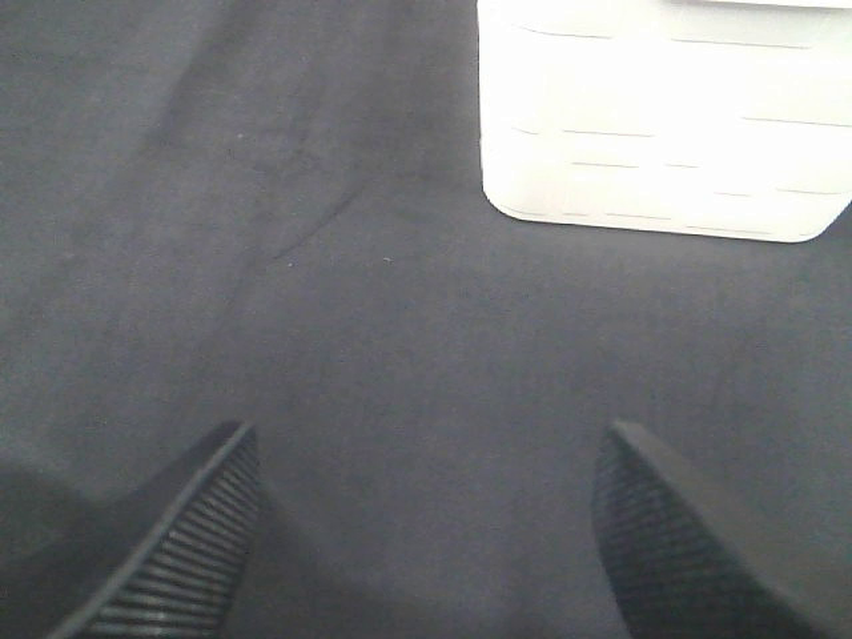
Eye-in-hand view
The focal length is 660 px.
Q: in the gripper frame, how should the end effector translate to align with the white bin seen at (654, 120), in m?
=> Just 0.117 m to the right and 0.036 m up.
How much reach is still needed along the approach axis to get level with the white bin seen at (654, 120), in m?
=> Estimated 0.235 m.
